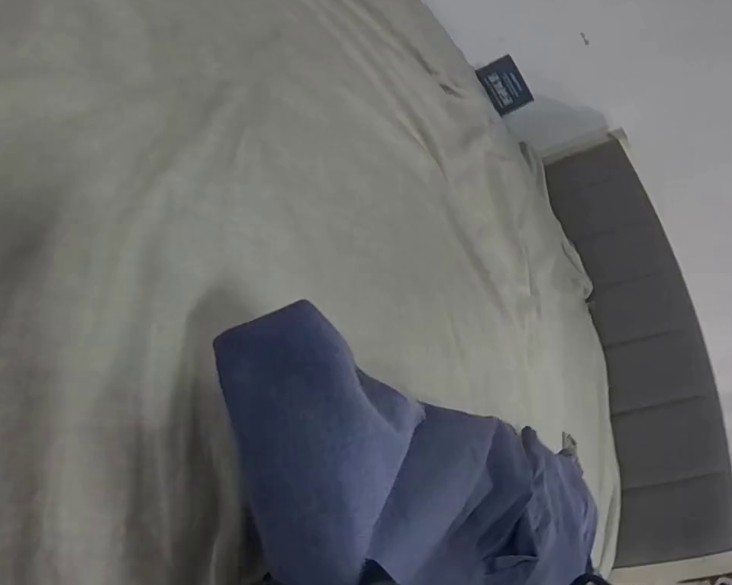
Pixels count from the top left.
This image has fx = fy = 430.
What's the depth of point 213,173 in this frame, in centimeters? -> 15.0
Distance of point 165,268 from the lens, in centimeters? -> 12.1
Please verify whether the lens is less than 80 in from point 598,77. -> Yes.
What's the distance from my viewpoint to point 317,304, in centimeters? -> 18.0
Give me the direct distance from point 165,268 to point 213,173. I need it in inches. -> 1.9
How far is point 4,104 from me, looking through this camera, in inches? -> 3.4
